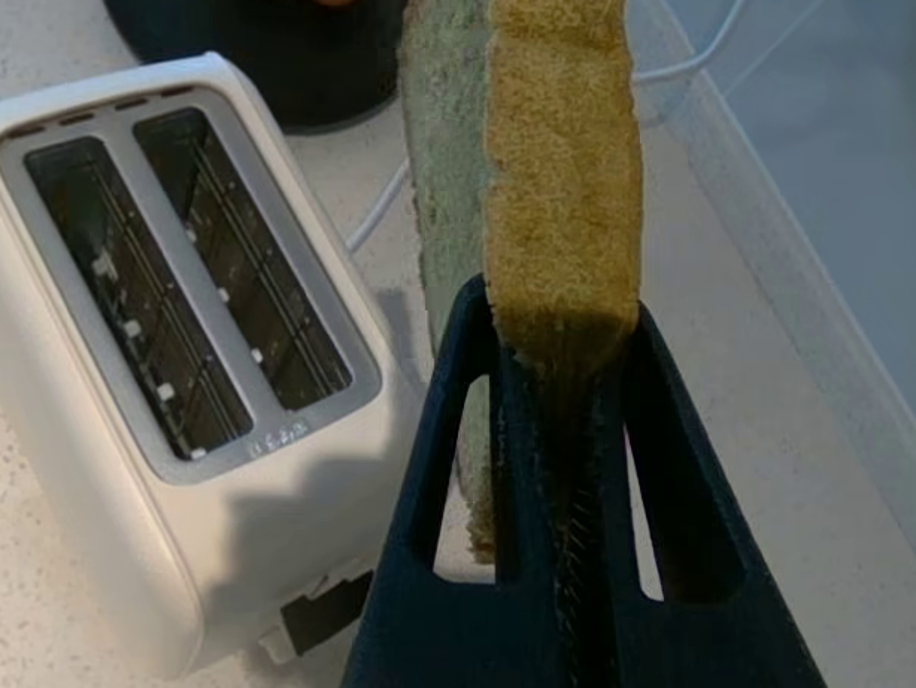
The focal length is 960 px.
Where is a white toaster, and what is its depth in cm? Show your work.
Location: (181, 336)
Endpoints: (50, 89), (329, 633)
Size in the image = √((329 − 50)² + (633 − 89)²) = 611 px
True size ≈ 22.7 cm
Depth = focal length × true size / size in the image = 960 × 22.7 / 611 = 35.7 cm
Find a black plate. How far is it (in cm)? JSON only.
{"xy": [312, 49], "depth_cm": 60.5}
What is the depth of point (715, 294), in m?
0.664
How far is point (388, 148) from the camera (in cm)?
61.6
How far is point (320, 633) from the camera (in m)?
0.339
